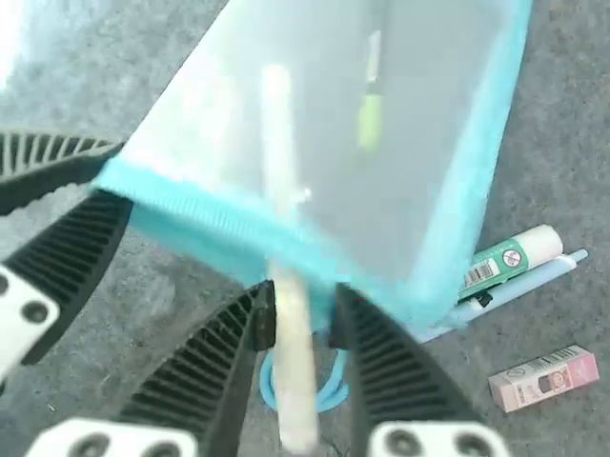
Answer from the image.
The pink eraser seen at (542, 377) from the glue stick seen at (504, 259), distance? A rough figure will do.
=> The estimated distance from the glue stick seen at (504, 259) to the pink eraser seen at (542, 377) is 0.07 meters.
closer to camera: the pink eraser seen at (542, 377) or the white pen seen at (294, 347)?
=> In the depth comparison of the pink eraser seen at (542, 377) and the white pen seen at (294, 347), the closer one is the white pen.
From the camera, how far is the glue stick seen at (504, 259)? A rough figure will do.
=> The glue stick seen at (504, 259) appears at a camera distance of 0.25 meters.
